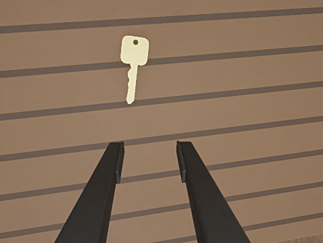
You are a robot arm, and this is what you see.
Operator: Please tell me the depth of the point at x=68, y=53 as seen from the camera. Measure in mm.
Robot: Around 150 mm.
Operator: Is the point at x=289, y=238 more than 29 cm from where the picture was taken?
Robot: No
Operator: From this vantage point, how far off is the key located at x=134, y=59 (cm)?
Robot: Roughly 15.7 cm from the viewpoint.
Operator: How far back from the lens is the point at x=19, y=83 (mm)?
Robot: Roughly 146 mm.
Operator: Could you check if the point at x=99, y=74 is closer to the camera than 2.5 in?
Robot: No
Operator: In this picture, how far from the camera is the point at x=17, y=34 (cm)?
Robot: The point at x=17, y=34 sits about 14.3 cm away.
